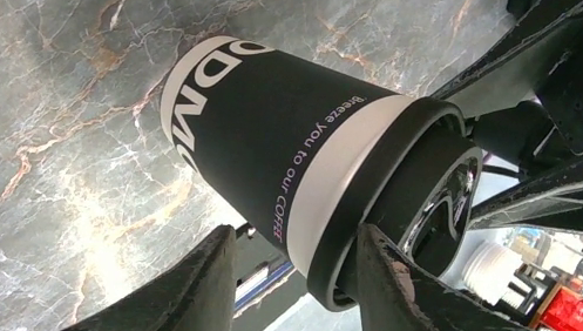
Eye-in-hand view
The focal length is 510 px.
What's the z-distance of the point at (170,283) from the camera? Reply in plain English.
Relative to the camera, the point at (170,283) sits at a depth of 3.9 inches.
how far away is the point at (223,94) from the camera in this shot
Reply in plain English.
From the lens, the point at (223,94) is about 7.7 inches away.
Camera distance of the point at (198,159)? Reply in plain English.
The distance from the camera to the point at (198,159) is 8.0 inches.
Give the depth of the point at (14,24) relative to the camera. Reply in plain English.
The estimated depth of the point at (14,24) from the camera is 6.6 inches.
Distance of the point at (163,213) from the lens? Reply in plain English.
From where the picture was taken, the point at (163,213) is about 10.3 inches away.
Quick one: depth of the point at (352,115)? Reply in plain English.
The depth at the point at (352,115) is 6.5 inches.
Is the point at (229,222) more distant from the camera than 6 inches? (yes/no)
yes
